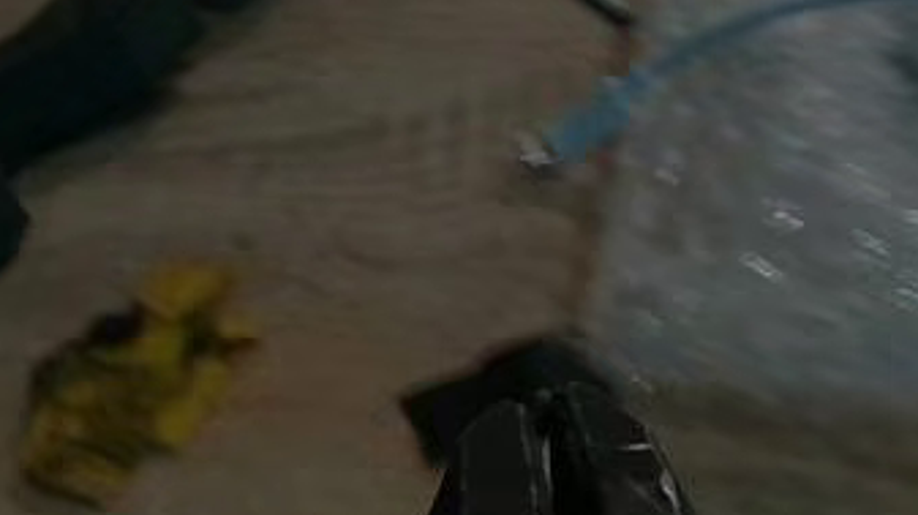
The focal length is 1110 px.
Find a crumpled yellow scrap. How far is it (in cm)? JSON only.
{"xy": [132, 388], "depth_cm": 17.8}
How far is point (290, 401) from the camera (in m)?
0.18
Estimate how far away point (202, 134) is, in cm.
23.4
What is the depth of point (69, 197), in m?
0.22
